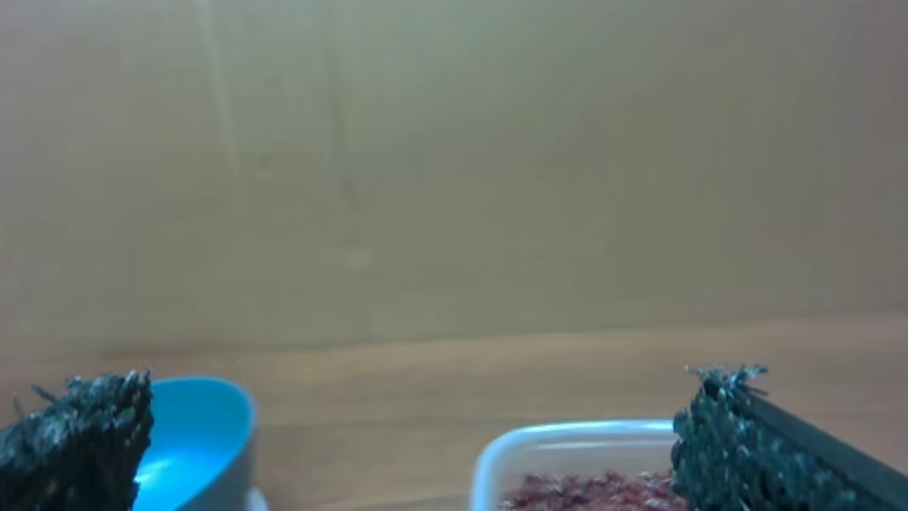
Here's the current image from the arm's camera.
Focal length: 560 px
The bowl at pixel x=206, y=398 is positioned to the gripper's left.
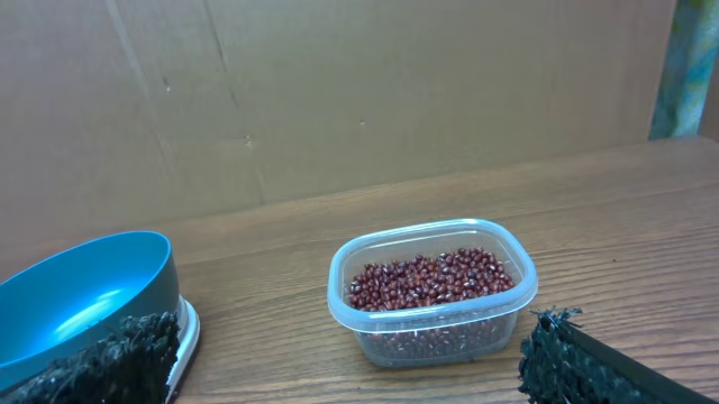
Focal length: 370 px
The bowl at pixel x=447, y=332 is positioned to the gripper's right.
